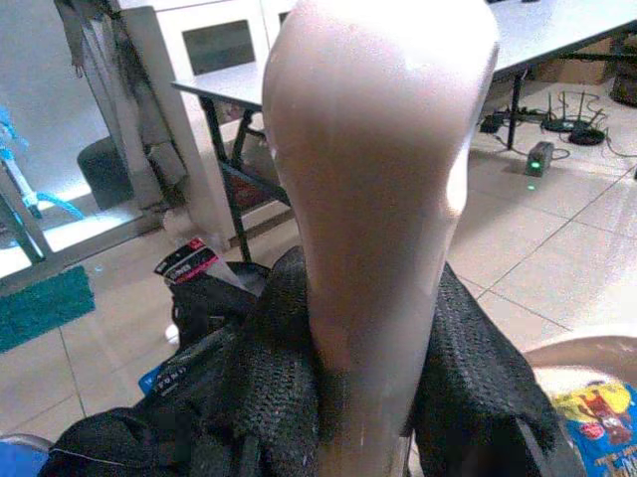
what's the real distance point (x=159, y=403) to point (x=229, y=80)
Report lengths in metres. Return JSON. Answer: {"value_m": 0.675}
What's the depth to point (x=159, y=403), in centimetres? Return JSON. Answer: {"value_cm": 74.2}
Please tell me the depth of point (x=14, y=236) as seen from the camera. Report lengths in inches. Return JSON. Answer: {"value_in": 59.7}
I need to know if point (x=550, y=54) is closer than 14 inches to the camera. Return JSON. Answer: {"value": false}
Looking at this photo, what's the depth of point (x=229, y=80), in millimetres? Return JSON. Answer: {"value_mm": 896}
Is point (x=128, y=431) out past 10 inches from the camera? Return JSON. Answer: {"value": true}
